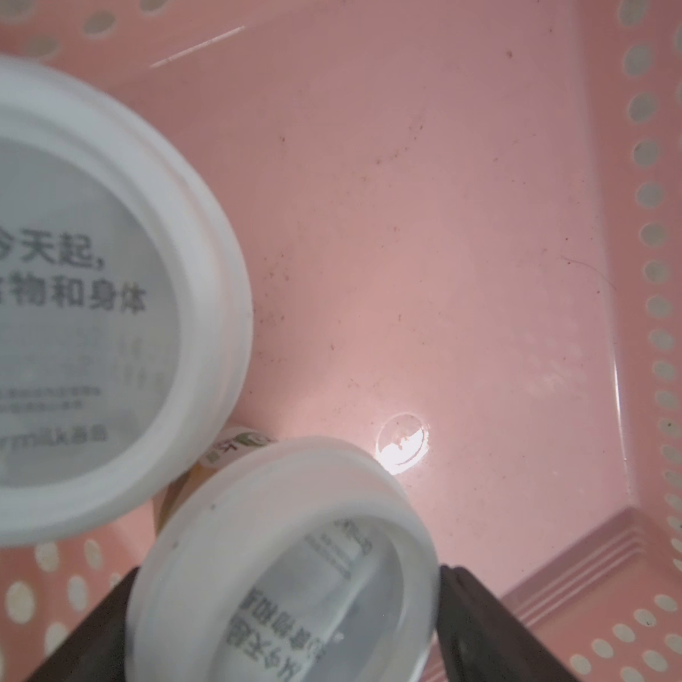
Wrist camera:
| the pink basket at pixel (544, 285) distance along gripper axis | 3.7 in |
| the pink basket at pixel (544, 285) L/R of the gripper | right |
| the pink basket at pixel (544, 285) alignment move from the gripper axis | right by 4.3 in, up by 1.6 in |
